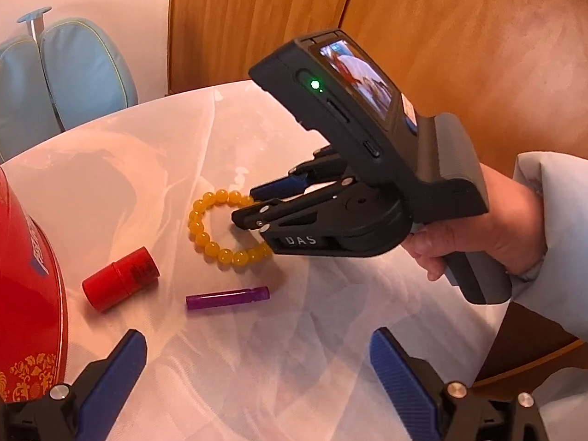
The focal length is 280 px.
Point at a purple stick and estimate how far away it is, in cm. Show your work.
Location: (255, 294)
Endpoints: (186, 303), (269, 293)
Span in pixels = √((269 − 186)² + (303 − 293)²) = 84 px
Physical span ≈ 5.9 cm
Distance from the camera = focal length × physical span / span in pixels = 280 × 5.9 / 84 = 19.7 cm
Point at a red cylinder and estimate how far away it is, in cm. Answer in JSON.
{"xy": [127, 275], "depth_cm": 17.6}
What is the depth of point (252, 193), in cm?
24.6
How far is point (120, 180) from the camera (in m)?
0.25
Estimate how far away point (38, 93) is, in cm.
43.8
